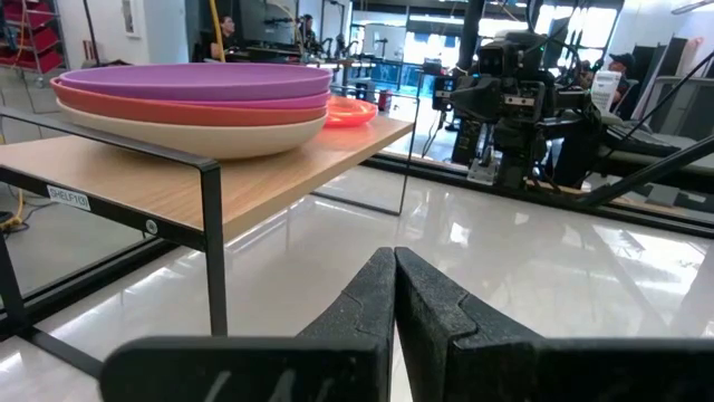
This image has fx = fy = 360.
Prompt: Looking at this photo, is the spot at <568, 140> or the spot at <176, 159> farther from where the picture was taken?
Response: the spot at <568, 140>

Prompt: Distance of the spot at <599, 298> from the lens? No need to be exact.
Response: 436 millimetres

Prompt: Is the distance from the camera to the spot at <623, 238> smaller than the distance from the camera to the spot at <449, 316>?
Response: no

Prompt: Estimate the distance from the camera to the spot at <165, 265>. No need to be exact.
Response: 420 millimetres

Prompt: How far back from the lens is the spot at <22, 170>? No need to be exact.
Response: 225 millimetres

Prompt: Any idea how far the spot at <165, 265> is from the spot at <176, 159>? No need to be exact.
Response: 301 millimetres

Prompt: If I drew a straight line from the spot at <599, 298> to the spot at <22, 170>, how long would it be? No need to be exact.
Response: 564 millimetres

